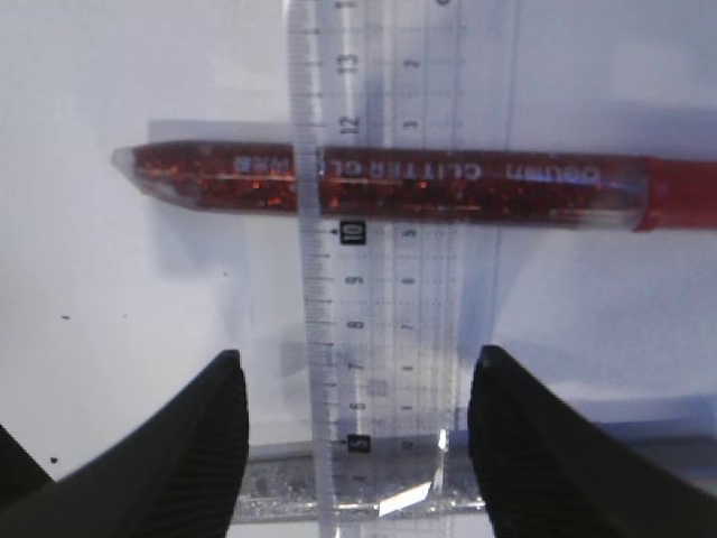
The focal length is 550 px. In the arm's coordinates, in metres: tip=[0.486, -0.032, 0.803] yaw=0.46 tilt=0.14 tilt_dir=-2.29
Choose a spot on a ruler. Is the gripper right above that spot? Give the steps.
Ruler: pixel (375, 281)
Spot straight below the gripper: (356, 358)
Gap right in the image ≈ 0.004 m
Gap up in the image ≈ 0.017 m
Image right, in the arm's axes = (cos(yaw), sin(yaw)) = (cos(0.46), sin(0.46)) = (0.896, 0.444)
Image up, in the arm's axes = (-sin(yaw), cos(yaw)) = (-0.444, 0.896)
Move = gap right × image right + gap up × image up = 0.004 × (0.896, 0.444) + 0.017 × (-0.444, 0.896) = (-0.004, 0.017) m
New position = tip + move = (0.486, -0.032) + (-0.004, 0.017) = (0.482, -0.015) m
Distance to move = √((-0.004)² + 0.017²) = 0.017 m
Lined up (within 0.02 m)? 0.017 < 0.02, so yes
